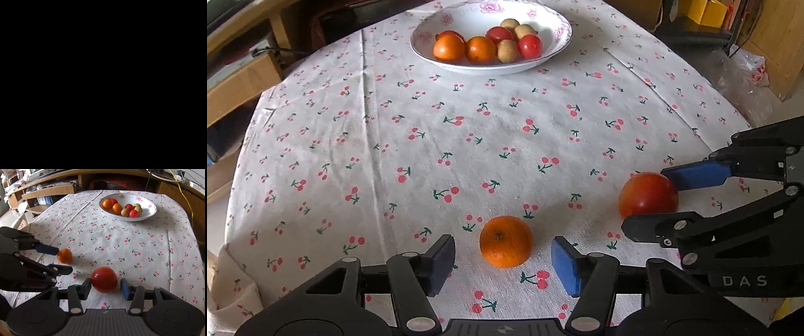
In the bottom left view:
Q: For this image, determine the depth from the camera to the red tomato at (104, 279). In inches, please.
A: About 5.0 in.
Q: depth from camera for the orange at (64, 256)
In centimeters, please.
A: I'd say 19.2 cm.
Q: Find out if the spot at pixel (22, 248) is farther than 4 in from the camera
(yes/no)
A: Yes
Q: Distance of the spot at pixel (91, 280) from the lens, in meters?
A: It's roughly 0.136 m from the lens.
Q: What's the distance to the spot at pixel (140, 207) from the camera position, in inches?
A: Approximately 10.8 in.
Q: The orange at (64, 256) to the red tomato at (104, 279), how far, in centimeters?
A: Somewhere around 10.4 cm.
